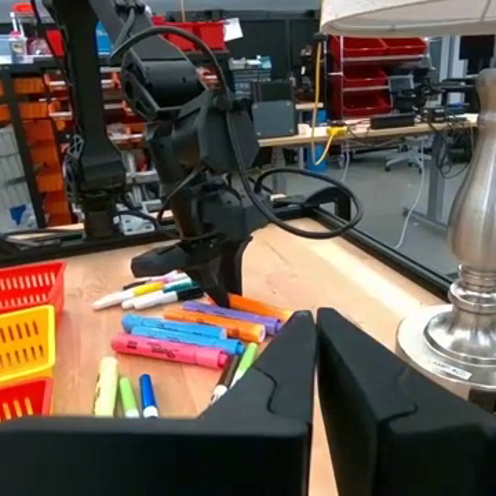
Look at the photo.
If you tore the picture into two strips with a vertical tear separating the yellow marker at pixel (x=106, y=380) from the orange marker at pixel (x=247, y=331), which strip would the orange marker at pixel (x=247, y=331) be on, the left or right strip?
Right
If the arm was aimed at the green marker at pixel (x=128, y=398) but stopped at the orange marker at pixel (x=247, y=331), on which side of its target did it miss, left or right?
Right
